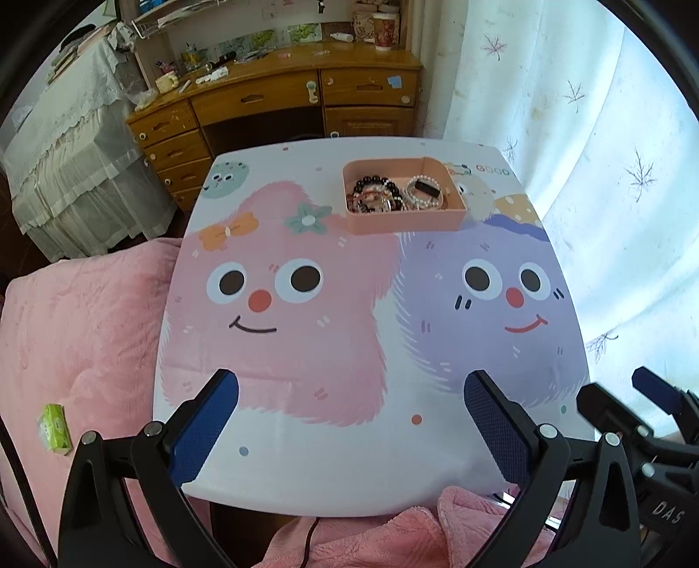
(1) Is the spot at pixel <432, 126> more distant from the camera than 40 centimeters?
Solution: Yep.
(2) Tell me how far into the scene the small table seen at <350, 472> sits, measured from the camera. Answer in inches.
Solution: The small table seen at <350, 472> sits about 10.4 inches away.
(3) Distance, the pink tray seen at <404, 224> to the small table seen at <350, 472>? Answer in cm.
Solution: Best guess: 33.8 centimeters.
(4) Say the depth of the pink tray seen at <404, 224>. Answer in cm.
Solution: Depth: 37.8 centimeters.
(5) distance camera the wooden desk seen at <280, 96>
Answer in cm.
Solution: The wooden desk seen at <280, 96> sits about 73.1 centimeters away.
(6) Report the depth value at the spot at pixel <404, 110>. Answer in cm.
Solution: Close to 79.5 centimeters.
